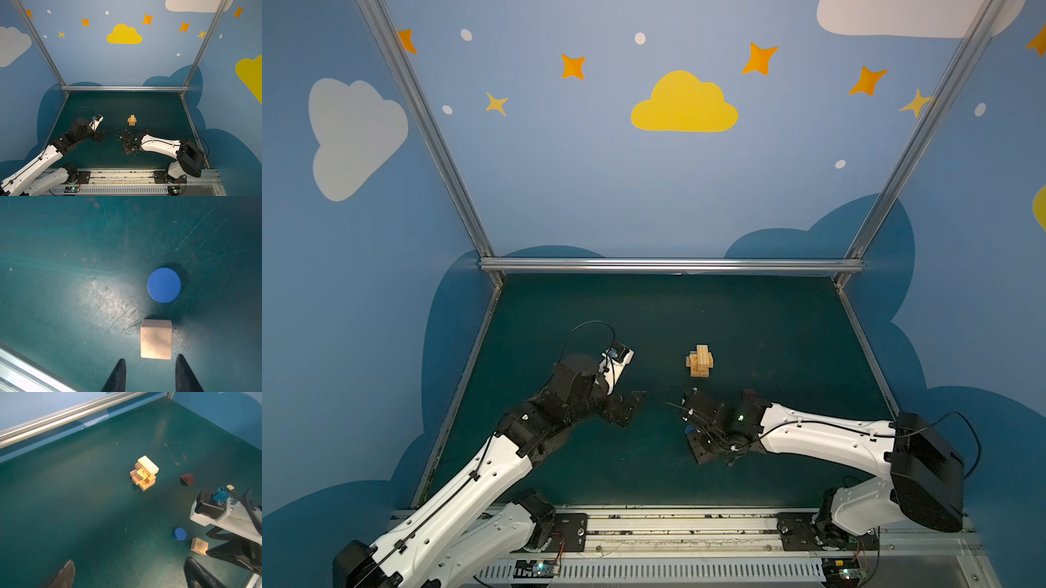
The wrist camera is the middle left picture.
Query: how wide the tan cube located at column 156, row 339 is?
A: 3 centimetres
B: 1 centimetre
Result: A
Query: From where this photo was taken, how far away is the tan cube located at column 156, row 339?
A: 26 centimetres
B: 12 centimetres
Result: B
